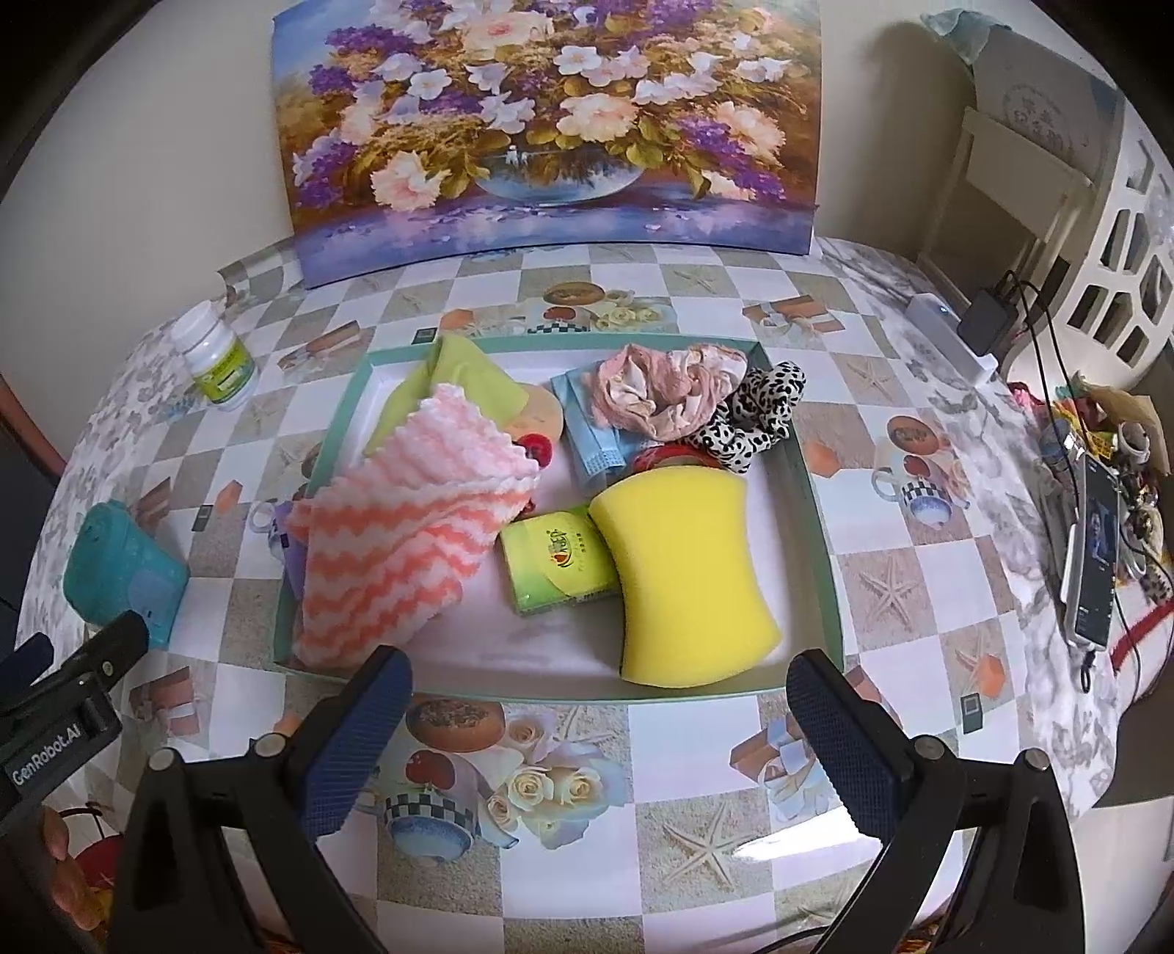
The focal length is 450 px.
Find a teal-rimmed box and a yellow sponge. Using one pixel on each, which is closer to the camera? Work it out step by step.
Teal-rimmed box: at (789, 478), depth: about 25.6 cm
Yellow sponge: at (698, 624), depth: about 18.4 cm
Comparison: 18.4 < 25.6
Closer: yellow sponge
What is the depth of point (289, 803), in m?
0.049
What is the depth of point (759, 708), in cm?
20.5
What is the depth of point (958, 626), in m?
0.217
